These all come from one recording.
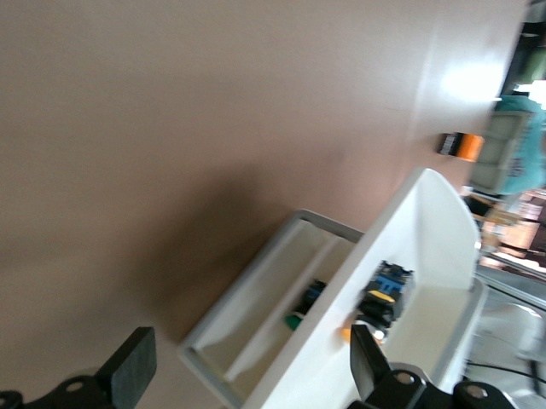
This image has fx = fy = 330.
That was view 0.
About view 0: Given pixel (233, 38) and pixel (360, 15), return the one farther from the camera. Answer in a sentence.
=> Comparing how far pixel (233, 38) and pixel (360, 15) are from the camera, the farther is pixel (360, 15).
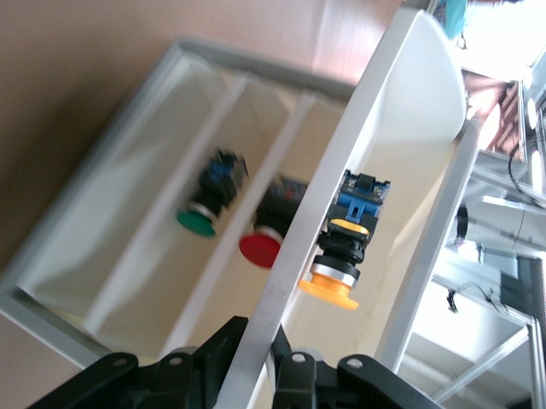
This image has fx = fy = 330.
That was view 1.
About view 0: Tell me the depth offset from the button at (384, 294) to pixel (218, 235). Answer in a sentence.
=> Measured from the camera, pixel (218, 235) sits behind the button at (384, 294) by 12.5 centimetres.
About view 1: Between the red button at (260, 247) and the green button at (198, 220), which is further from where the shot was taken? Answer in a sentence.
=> Out of the green button at (198, 220) and the red button at (260, 247), the one further from the camera is the green button.
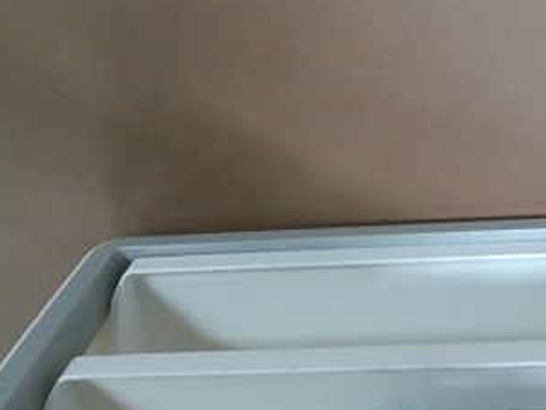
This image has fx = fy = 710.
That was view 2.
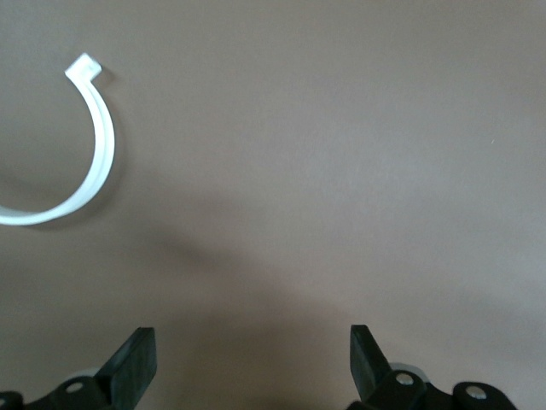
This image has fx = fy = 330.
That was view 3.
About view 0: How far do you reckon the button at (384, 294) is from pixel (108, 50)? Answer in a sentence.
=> Pixel (108, 50) lies at a distance from the button at (384, 294) of about 32.8 centimetres.
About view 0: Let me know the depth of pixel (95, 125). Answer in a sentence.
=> The photo places pixel (95, 125) at a depth of 28.7 centimetres.
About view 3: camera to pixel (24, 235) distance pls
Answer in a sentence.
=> Along the camera's viewing axis, pixel (24, 235) is 32.1 centimetres out.
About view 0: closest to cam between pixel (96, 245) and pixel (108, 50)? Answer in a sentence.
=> Checking pixel (96, 245) against pixel (108, 50), the one with less depth is pixel (108, 50).
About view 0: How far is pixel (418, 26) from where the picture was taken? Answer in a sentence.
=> The z-distance from the camera to pixel (418, 26) is 64.7 centimetres.
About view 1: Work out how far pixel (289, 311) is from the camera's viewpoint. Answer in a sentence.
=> Pixel (289, 311) has a depth from the camera of 26.7 centimetres.
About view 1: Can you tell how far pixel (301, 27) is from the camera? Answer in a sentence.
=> From where the picture was taken, pixel (301, 27) is about 55.7 centimetres away.
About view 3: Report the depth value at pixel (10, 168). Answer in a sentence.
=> The z-distance from the camera to pixel (10, 168) is 31.2 centimetres.
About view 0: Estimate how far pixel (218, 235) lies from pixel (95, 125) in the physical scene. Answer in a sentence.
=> The actual distance between pixel (95, 125) and pixel (218, 235) is close to 20.5 centimetres.
